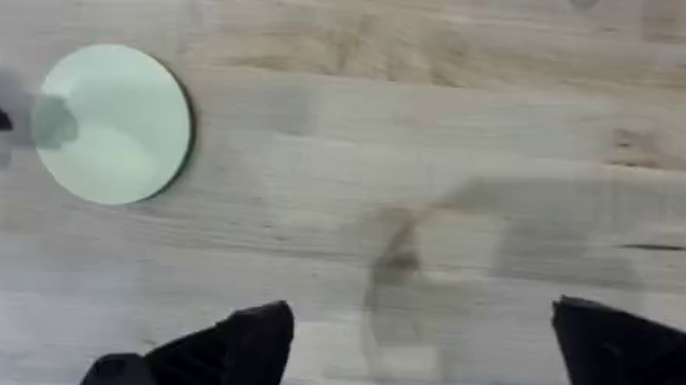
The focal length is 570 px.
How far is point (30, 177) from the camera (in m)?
0.43
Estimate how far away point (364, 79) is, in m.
0.42
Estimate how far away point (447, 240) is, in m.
0.43
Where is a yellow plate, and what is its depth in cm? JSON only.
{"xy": [111, 122], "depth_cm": 42.2}
